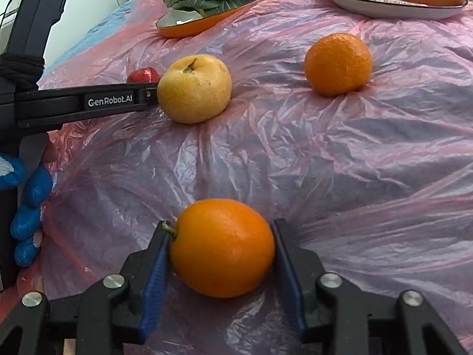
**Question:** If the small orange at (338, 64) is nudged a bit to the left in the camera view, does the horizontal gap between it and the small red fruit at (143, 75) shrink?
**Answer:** yes

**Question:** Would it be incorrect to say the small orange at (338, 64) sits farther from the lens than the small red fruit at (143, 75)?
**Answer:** yes

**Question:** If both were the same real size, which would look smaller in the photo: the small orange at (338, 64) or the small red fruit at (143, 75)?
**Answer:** the small red fruit

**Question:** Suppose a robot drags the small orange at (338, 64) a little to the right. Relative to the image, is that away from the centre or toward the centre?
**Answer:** away from the centre

